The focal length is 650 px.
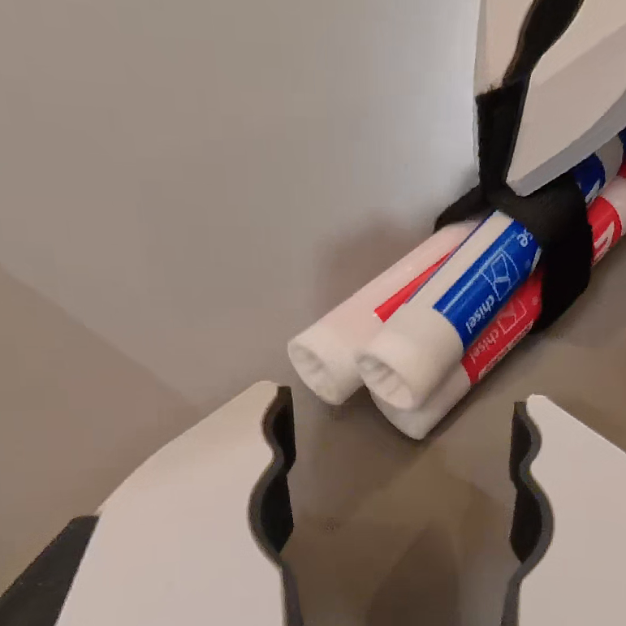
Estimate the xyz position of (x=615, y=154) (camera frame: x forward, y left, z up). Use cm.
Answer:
(17.0, -8.0, 3.9)

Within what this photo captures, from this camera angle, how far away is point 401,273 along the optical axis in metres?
0.156

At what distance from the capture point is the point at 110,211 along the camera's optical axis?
0.639 ft

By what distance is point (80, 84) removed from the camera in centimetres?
21.4

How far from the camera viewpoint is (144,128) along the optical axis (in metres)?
0.209

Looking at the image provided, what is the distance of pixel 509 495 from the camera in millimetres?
163

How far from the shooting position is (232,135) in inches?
8.33

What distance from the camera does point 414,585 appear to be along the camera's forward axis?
0.149 metres

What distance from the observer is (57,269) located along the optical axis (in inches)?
7.27

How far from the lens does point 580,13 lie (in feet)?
0.462
